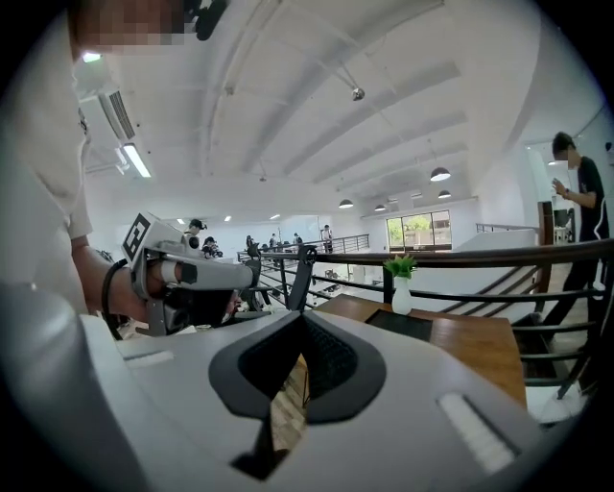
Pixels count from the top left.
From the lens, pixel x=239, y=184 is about 4.34 m away.
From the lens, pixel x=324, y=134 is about 3.16 m away.
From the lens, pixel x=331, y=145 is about 3.55 m away.
